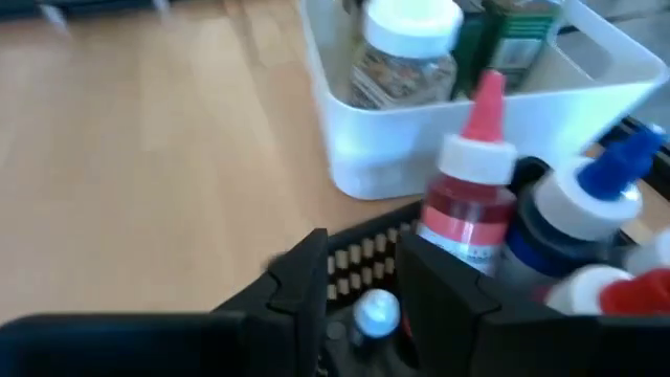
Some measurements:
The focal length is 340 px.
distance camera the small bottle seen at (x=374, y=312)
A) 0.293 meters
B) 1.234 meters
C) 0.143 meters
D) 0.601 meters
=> C) 0.143 meters
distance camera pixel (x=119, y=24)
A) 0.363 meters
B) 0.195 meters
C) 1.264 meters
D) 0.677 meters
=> A) 0.363 meters
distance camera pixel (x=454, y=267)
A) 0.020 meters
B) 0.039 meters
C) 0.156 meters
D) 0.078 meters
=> D) 0.078 meters
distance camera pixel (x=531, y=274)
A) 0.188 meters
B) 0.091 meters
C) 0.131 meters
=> C) 0.131 meters
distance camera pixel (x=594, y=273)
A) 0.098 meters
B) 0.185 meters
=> A) 0.098 meters
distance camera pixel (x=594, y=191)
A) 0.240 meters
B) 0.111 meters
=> B) 0.111 meters
